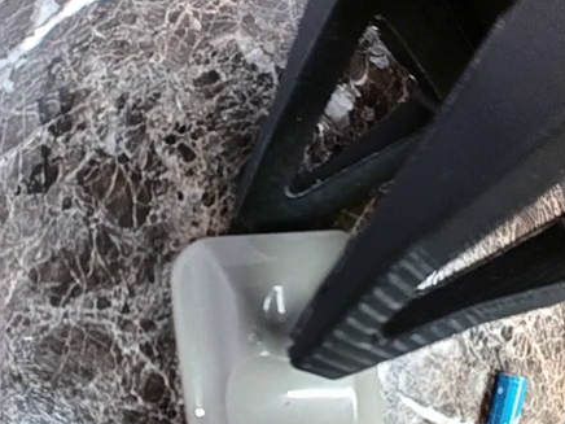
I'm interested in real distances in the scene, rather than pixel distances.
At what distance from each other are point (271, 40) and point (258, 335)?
0.087 m

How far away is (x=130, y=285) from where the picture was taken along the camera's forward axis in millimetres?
109

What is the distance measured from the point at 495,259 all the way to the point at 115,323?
0.090 m

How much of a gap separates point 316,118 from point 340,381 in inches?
2.37

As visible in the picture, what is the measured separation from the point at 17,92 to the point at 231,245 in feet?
0.252

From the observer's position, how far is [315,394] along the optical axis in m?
0.093

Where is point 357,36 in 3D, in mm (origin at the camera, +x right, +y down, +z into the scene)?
(16, -39, 92)

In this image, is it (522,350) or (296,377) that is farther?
(522,350)

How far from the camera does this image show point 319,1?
9.1 centimetres

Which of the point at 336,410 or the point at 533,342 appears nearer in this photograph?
the point at 336,410

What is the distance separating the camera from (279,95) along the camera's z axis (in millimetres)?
98

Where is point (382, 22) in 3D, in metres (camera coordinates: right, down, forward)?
(0.022, -0.043, 0.093)

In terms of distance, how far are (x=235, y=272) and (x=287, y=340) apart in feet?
0.061

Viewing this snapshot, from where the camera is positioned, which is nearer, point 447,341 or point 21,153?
point 21,153

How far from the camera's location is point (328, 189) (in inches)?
4.51

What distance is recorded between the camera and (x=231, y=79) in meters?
0.125

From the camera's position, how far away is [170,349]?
4.27 inches

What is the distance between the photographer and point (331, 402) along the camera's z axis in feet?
0.307

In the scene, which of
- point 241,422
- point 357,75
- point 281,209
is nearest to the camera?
point 241,422

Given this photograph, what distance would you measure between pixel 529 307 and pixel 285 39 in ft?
0.336

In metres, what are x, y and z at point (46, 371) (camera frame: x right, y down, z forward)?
(-0.062, 0.040, 0.099)

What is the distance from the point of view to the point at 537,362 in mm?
137

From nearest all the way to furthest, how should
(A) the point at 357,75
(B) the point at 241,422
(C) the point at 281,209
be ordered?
(B) the point at 241,422
(C) the point at 281,209
(A) the point at 357,75
